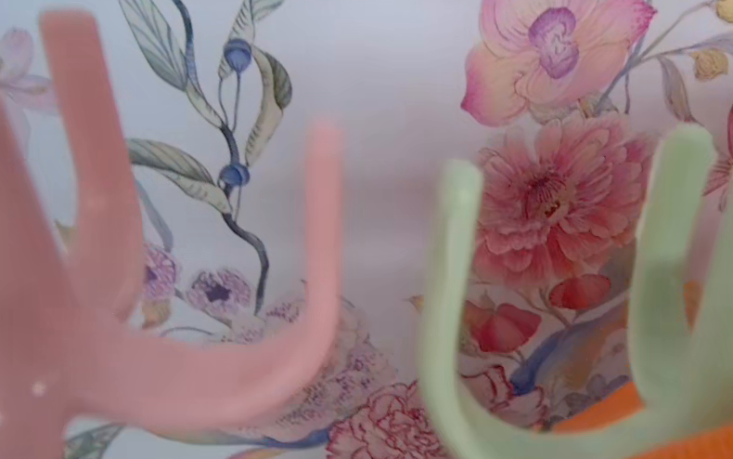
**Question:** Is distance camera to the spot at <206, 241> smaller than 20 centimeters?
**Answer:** No.

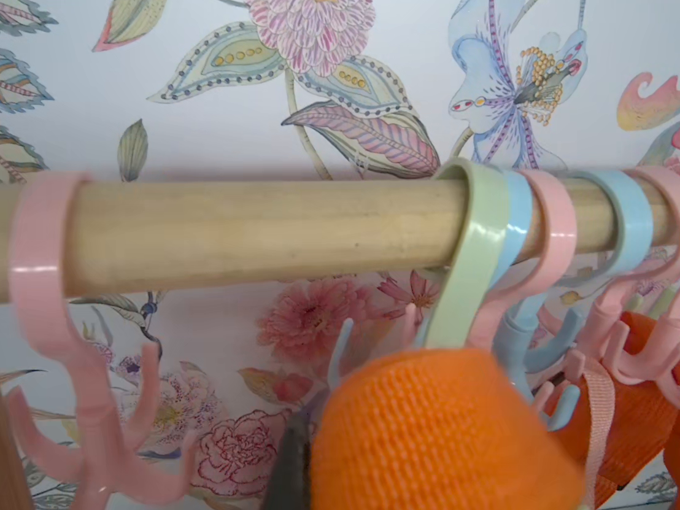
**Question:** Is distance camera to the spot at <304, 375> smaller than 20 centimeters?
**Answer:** No.

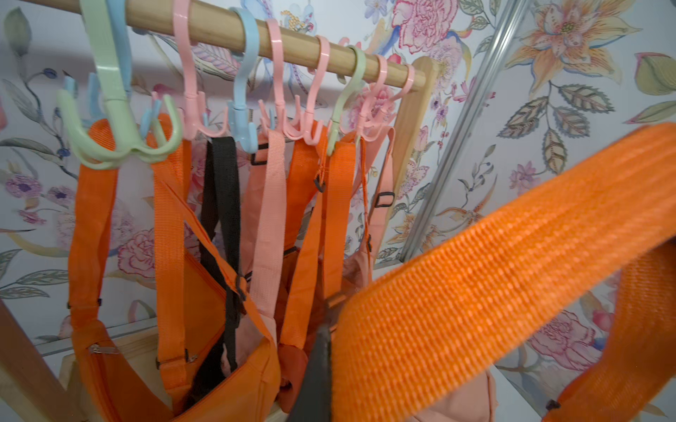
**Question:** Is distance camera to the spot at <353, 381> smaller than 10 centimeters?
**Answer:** Yes.

